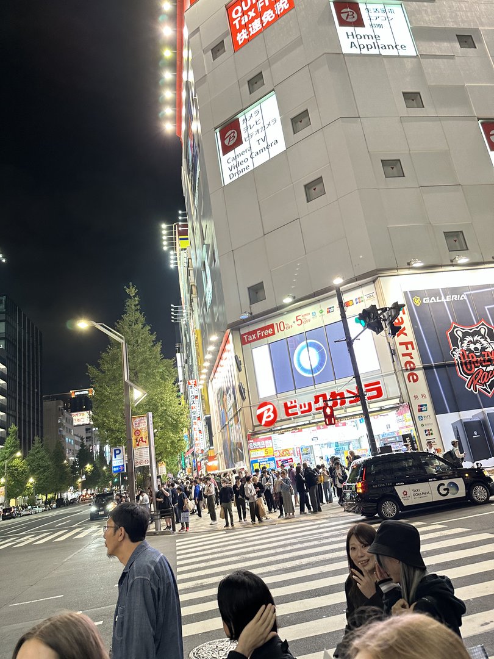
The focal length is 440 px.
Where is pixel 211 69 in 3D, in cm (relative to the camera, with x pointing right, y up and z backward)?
(-266, 1941, -3272)

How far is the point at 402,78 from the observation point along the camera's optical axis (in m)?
27.5

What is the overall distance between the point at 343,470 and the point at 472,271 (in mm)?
13469

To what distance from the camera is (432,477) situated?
42.1 feet

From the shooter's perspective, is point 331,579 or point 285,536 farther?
point 285,536

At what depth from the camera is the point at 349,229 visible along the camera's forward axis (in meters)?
24.3

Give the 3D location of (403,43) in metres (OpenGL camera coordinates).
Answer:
(10.17, 18.61, -28.50)

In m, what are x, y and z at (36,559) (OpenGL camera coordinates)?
(-7.68, -8.42, -16.03)

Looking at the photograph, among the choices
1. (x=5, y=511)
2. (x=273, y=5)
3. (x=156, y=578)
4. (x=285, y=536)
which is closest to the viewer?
(x=156, y=578)

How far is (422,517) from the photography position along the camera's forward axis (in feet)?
40.8

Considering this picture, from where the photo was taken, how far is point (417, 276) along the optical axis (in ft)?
77.7

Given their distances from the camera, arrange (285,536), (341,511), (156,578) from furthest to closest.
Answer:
(341,511), (285,536), (156,578)

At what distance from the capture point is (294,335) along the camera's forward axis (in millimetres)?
26203

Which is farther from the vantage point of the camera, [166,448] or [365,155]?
[166,448]

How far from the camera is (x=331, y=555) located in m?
9.23

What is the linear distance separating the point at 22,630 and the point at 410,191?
25.7m

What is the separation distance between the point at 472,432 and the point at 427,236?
34.8 ft

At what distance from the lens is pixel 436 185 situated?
83.4ft

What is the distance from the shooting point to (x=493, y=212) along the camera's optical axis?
25250mm

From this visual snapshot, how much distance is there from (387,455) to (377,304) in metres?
11.9

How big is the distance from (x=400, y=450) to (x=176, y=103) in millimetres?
45752

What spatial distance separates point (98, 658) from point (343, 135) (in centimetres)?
2762

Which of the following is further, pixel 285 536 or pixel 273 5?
pixel 273 5
